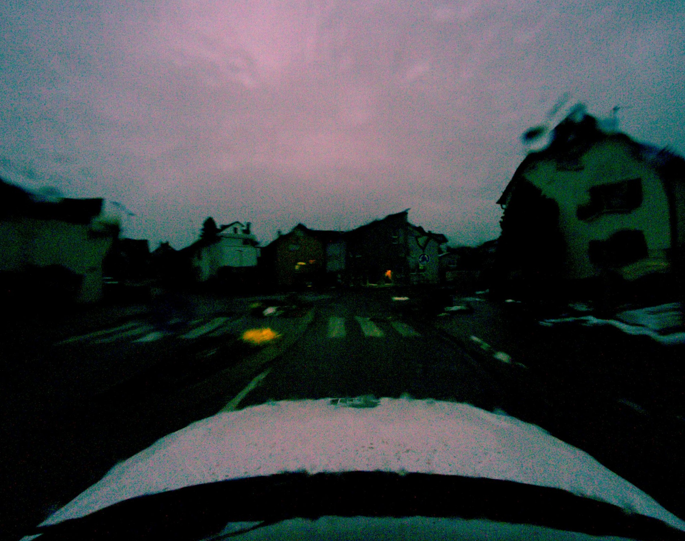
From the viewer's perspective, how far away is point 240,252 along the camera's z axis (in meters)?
43.3

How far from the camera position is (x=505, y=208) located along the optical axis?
18049 millimetres

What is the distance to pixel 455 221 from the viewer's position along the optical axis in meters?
14.9

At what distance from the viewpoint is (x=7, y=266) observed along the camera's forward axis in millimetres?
18566

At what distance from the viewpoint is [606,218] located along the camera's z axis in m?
16.3

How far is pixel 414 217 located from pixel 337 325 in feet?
25.8

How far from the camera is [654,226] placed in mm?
14680

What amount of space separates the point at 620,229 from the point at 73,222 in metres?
30.8

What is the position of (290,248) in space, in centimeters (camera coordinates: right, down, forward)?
(-943, -387, 5894)

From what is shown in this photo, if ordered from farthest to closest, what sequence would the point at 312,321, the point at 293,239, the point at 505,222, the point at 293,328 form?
the point at 293,239 > the point at 505,222 > the point at 312,321 > the point at 293,328

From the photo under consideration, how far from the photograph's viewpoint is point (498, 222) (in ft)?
59.7

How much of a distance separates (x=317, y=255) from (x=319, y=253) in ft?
1.99

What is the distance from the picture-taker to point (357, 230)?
44.7m

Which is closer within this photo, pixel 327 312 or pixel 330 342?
pixel 330 342

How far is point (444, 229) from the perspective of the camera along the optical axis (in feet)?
50.0

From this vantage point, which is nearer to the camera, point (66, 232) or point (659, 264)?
point (659, 264)

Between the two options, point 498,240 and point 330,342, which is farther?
point 498,240

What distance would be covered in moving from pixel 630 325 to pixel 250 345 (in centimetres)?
908

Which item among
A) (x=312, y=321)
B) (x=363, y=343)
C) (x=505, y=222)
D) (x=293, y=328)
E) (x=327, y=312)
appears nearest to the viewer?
(x=363, y=343)

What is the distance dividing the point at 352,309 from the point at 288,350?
839cm

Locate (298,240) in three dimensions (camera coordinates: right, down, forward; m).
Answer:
(-8.09, -5.42, 59.55)

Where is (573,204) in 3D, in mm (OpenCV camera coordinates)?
(12881, -3614, 17606)

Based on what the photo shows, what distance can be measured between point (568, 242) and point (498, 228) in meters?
3.91
